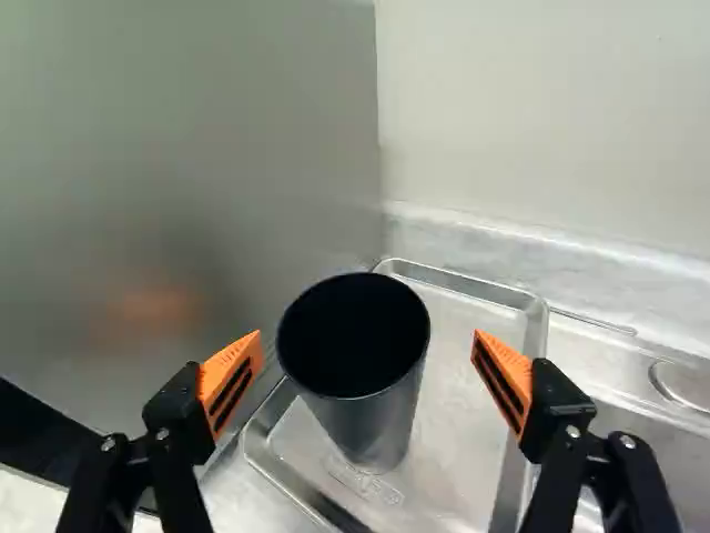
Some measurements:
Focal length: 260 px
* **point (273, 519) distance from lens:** 210 millimeters.
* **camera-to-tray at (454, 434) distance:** 249 millimeters.
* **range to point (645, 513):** 76 millimeters.
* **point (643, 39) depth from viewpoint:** 215 millimeters.
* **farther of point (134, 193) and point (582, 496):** Point (582, 496).
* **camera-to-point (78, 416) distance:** 129 millimeters.
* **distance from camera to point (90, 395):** 132 millimeters.
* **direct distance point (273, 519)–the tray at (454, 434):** 169 millimeters.
